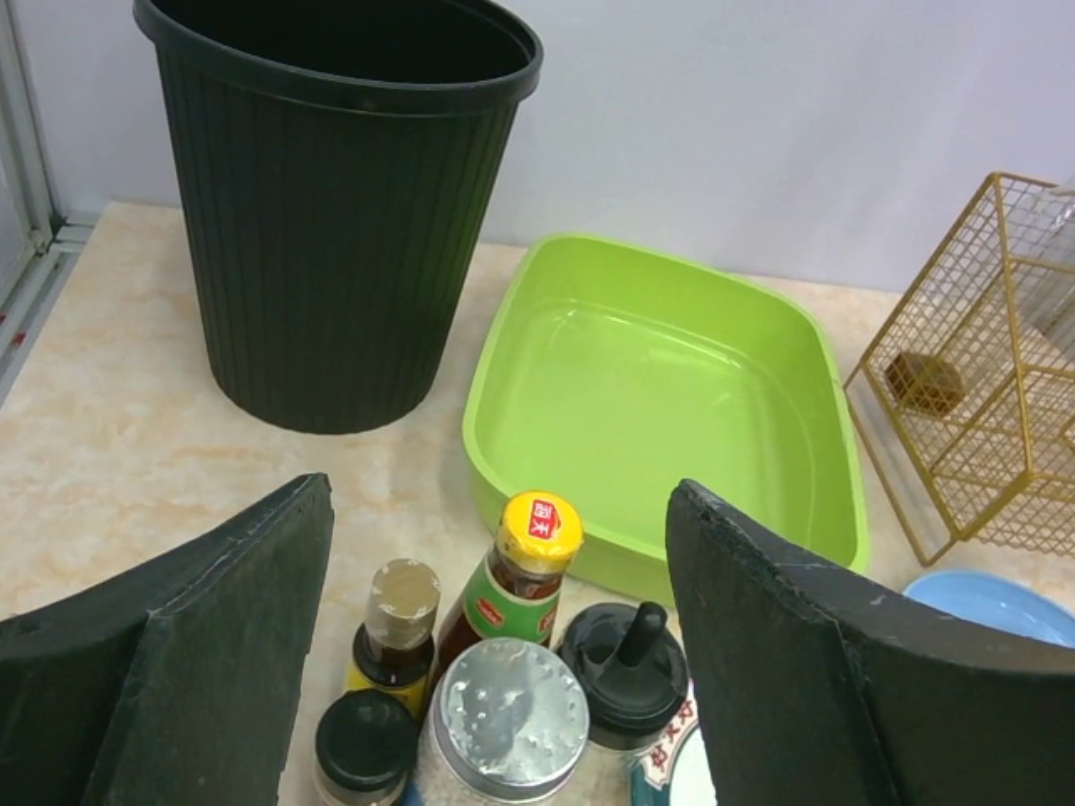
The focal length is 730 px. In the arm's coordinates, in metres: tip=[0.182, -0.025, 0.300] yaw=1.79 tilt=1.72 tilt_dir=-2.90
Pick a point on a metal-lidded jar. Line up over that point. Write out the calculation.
Metal-lidded jar: at (508, 717)
Where the gripper would land: below the picture
Gap right in the picture ≈ 0.034 m
Gap up in the picture ≈ 0.022 m
Picture right, in the arm's axes = (cos(yaw), sin(yaw)) = (cos(1.79), sin(1.79)) = (-0.217, 0.976)
Picture up, in the arm's axes = (-sin(yaw), cos(yaw)) = (-0.976, -0.217)
Move = gap right * picture right + gap up * picture up = 0.034 * (-0.217, 0.976) + 0.022 * (-0.976, -0.217) = (-0.029, 0.028) m
Goal = tip + move = (0.182, -0.025) + (-0.029, 0.028) = (0.153, 0.003) m
Length of the move = sqrt((-0.029)^2 + 0.028^2) = 0.040 m
Lined up before moving (within 0.02 m)? 0.040 >= 0.02, so no
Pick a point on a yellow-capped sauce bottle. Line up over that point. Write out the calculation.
Yellow-capped sauce bottle: at (508, 603)
Where the gripper would land: below the picture
Gap right in the picture ≈ 0.033 m
Gap up in the picture ≈ 0.067 m
Picture right, in the arm's axes = (cos(yaw), sin(yaw)) = (cos(1.79), sin(1.79)) = (-0.217, 0.976)
Picture up, in the arm's axes = (-sin(yaw), cos(yaw)) = (-0.976, -0.217)
Move = gap right * picture right + gap up * picture up = 0.033 * (-0.217, 0.976) + 0.067 * (-0.976, -0.217) = (-0.073, 0.018) m
Goal = tip + move = (0.182, -0.025) + (-0.073, 0.018) = (0.109, -0.007) m
Length of the move = sqrt((-0.073)^2 + 0.018^2) = 0.075 m
Lined up before moving (within 0.02 m)? 0.075 >= 0.02, so no
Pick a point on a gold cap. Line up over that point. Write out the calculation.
Gold cap: at (403, 596)
Where the gripper would land: below the picture
Gap right in the picture ≈ -0.008 m
Gap up in the picture ≈ 0.065 m
Picture right, in the arm's axes = (cos(yaw), sin(yaw)) = (cos(1.79), sin(1.79)) = (-0.217, 0.976)
Picture up, in the arm's axes = (-sin(yaw), cos(yaw)) = (-0.976, -0.217)
Move = gap right * picture right + gap up * picture up = -0.008 * (-0.217, 0.976) + 0.065 * (-0.976, -0.217) = (-0.062, -0.022) m
Goal = tip + move = (0.182, -0.025) + (-0.062, -0.022) = (0.120, -0.047) m
Length of the move = sqrt((-0.062)^2 + (-0.022)^2) = 0.066 m
Lined up before moving (within 0.02 m)? 0.066 >= 0.02, so no
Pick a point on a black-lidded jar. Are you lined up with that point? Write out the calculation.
Black-lidded jar: at (620, 654)
Where the gripper would land: below the picture
Gap right in the picture ≈ 0.094 m
Gap up in the picture ≈ 0.072 m
Picture right, in the arm's axes = (cos(yaw), sin(yaw)) = (cos(1.79), sin(1.79)) = (-0.217, 0.976)
Picture up, in the arm's axes = (-sin(yaw), cos(yaw)) = (-0.976, -0.217)
Move = gap right * picture right + gap up * picture up = 0.094 * (-0.217, 0.976) + 0.072 * (-0.976, -0.217) = (-0.091, 0.076) m
Goal = tip + move = (0.182, -0.025) + (-0.091, 0.076) = (0.091, 0.051) m
Length of the move = sqrt((-0.091)^2 + 0.076^2) = 0.119 m
Lined up (within 0.02 m)? 0.119 >= 0.02, so no
